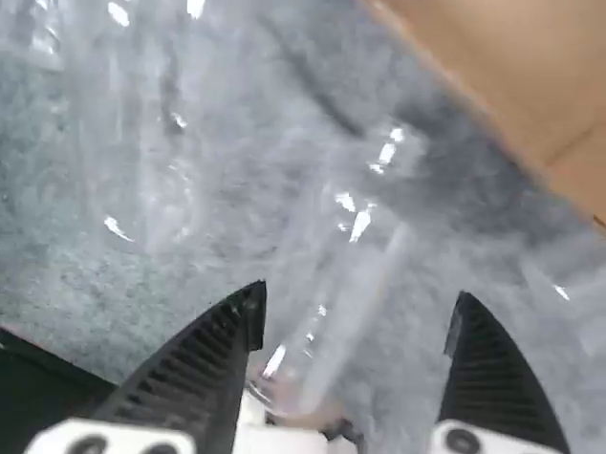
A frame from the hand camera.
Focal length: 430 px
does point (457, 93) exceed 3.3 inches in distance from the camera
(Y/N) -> Y
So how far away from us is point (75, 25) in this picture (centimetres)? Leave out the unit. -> 14.5
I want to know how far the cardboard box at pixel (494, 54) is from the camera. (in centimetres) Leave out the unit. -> 14.3
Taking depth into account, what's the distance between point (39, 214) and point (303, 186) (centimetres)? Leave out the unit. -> 10.6
